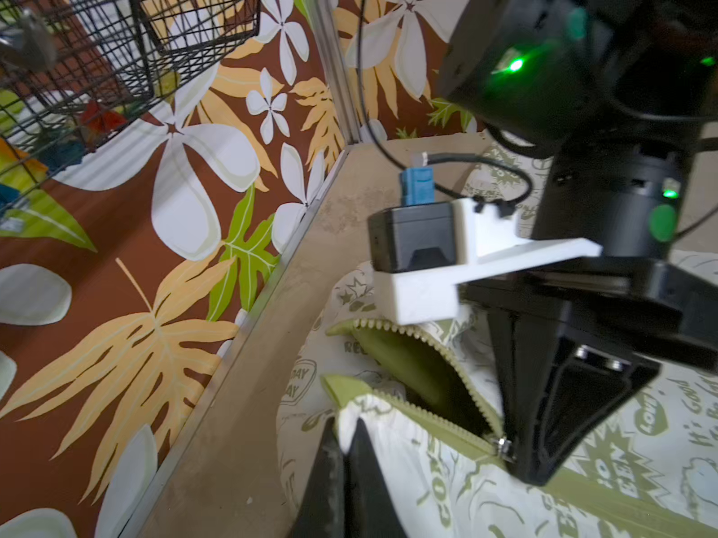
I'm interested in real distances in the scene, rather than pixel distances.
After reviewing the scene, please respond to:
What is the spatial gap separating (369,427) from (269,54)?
1.678ft

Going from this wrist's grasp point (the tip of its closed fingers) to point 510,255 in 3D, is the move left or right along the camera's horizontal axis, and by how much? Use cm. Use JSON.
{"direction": "right", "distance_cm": 6.9}

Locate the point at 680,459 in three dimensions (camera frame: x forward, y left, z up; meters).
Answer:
(0.218, -0.218, -0.121)

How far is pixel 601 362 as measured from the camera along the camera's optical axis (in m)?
0.15

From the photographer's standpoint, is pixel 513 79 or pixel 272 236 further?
pixel 272 236

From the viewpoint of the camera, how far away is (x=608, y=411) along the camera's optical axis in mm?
152

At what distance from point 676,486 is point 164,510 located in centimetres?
41.3

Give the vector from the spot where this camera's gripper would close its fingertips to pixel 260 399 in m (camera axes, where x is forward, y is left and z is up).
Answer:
(0.237, 0.106, -0.087)

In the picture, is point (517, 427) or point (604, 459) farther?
point (604, 459)

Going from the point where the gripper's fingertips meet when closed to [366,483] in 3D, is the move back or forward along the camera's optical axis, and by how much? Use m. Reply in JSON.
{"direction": "back", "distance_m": 0.027}

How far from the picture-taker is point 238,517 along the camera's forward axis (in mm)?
267

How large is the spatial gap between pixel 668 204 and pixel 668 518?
0.642 feet

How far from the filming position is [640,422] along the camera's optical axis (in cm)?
23.5

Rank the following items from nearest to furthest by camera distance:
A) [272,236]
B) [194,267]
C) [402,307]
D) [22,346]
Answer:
[402,307], [22,346], [194,267], [272,236]

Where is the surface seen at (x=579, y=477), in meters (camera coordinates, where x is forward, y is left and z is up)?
(0.215, -0.150, -0.133)

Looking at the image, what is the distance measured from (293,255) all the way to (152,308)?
0.20 metres

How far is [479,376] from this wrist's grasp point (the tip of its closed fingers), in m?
0.10

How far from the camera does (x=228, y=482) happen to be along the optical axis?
0.942 ft

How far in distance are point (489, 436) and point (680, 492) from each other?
159mm

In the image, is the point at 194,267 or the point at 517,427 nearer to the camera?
the point at 517,427

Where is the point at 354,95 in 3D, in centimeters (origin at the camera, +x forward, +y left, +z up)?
(63.9, 1.2, 34.7)

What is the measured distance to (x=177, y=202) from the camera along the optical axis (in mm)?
329

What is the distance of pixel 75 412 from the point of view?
257 millimetres

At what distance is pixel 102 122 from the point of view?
0.466 feet

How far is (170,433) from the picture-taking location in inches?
13.59

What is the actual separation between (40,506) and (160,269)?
8.21 inches

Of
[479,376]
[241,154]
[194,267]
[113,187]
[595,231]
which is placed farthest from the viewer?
[241,154]
